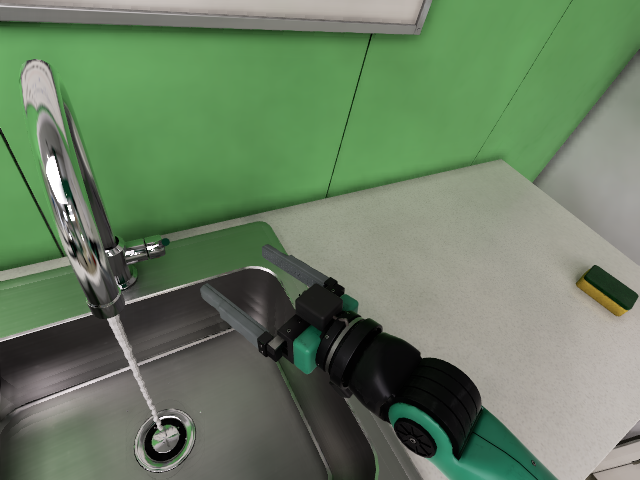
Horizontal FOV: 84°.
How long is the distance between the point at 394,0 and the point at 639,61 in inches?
37.91

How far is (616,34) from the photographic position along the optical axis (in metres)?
0.894

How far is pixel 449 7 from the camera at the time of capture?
581 mm

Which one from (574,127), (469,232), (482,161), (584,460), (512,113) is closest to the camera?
(584,460)

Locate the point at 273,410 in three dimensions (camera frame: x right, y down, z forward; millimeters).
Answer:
(-82, 301, 627)

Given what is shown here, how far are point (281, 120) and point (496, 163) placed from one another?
2.464ft

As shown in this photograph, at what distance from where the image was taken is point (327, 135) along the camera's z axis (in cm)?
65.2

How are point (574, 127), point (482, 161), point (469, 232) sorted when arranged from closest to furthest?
point (469, 232) < point (482, 161) < point (574, 127)

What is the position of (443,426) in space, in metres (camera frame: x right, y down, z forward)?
(0.092, 0.138, 0.263)

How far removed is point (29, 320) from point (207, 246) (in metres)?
0.262

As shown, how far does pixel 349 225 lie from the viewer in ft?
2.423

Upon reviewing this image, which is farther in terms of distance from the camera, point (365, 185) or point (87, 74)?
point (365, 185)

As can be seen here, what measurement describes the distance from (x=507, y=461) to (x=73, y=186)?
1.186ft

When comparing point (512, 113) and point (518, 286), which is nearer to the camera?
point (518, 286)

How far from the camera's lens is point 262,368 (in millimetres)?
673

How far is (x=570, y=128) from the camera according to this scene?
117.0 cm

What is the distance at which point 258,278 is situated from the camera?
63.5 centimetres

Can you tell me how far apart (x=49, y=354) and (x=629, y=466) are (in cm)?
179.5

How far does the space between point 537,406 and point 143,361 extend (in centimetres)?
66.0

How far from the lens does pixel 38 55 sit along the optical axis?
36.8cm

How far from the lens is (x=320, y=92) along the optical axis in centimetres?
57.6

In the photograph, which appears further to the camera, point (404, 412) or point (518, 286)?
point (518, 286)

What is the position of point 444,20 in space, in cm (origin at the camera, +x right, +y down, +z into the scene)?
(20.9, -36.8, 59.5)
